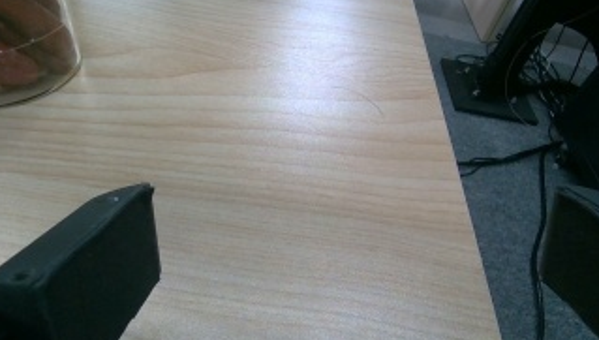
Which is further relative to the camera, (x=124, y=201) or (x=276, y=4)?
(x=276, y=4)

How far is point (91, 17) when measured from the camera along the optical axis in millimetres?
203

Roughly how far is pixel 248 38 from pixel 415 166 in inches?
4.30

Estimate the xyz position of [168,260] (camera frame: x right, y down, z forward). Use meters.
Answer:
(-0.039, 0.027, 0.123)

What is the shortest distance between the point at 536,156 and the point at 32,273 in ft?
4.532

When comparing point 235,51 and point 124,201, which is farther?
point 235,51

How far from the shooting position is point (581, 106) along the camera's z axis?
1.118m

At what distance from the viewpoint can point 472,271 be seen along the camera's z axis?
13.6 centimetres

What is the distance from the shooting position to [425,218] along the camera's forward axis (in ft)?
0.488

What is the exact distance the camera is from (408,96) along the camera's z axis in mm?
199

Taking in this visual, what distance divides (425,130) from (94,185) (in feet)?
0.443

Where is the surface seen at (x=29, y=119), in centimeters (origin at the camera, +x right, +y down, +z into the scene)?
(-9.9, -1.9, 15.3)

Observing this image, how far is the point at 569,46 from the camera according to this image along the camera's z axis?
5.142 feet

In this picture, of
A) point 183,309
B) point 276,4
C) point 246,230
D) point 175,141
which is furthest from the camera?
point 276,4

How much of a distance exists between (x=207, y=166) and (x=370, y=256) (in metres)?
0.066

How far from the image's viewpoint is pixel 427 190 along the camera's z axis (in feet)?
0.519

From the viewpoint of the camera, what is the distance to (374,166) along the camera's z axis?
16.3 centimetres

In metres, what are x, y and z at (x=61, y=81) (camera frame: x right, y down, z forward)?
(-0.095, -0.035, 0.166)

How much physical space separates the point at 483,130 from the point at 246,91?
1.253 meters

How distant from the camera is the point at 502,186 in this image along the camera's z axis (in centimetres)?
110.5

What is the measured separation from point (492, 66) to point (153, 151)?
1.338 meters

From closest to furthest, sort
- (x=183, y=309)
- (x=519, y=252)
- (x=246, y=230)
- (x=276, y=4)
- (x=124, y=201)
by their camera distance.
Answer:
1. (x=124, y=201)
2. (x=183, y=309)
3. (x=246, y=230)
4. (x=276, y=4)
5. (x=519, y=252)

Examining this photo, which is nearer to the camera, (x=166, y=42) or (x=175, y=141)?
(x=175, y=141)
